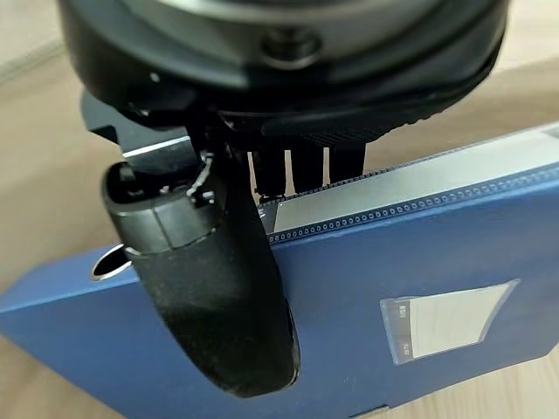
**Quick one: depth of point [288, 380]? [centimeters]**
~9.2 cm

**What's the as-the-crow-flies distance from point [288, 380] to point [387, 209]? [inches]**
~2.7 in

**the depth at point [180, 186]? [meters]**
~0.062 m

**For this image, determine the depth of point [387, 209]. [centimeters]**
~9.4 cm

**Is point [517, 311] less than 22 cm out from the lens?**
yep

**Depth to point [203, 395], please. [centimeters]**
~15.6 cm

